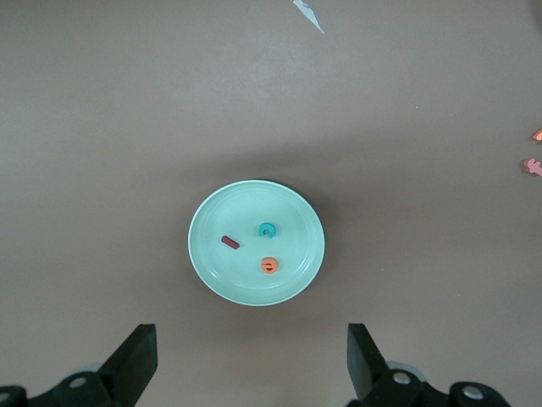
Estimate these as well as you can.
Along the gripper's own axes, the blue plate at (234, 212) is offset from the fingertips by 0.048 m left, 0.027 m up and 0.321 m forward.
